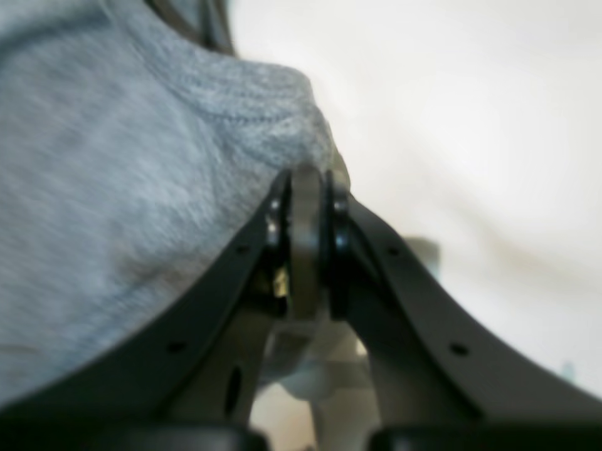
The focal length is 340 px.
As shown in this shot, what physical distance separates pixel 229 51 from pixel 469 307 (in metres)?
0.162

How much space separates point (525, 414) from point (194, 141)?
0.142 m

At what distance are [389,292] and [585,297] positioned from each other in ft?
0.428

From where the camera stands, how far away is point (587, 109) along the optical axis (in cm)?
13.8

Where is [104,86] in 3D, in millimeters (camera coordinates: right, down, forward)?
(-88, -63, 158)

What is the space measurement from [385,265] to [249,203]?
76mm

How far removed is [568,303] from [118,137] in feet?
0.701

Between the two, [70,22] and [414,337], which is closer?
[414,337]

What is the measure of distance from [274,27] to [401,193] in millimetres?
96

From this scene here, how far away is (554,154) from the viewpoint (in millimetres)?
142

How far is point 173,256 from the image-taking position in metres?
0.151

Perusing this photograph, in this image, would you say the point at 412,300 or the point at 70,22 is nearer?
the point at 412,300

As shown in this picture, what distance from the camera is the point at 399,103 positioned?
0.152m

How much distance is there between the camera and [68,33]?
15.7cm

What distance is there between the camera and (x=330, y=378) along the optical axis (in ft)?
0.532

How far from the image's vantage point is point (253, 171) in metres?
0.139

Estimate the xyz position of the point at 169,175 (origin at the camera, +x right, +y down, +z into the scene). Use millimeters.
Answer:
(-57, -22, 152)

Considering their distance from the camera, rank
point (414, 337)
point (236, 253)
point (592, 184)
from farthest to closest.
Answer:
point (592, 184) → point (236, 253) → point (414, 337)

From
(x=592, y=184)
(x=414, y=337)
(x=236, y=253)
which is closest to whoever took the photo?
(x=414, y=337)

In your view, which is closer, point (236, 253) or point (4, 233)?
point (236, 253)

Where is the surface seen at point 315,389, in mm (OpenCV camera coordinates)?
(7, 80, 166)

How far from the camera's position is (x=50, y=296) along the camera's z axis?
0.556 feet

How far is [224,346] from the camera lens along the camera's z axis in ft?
0.206
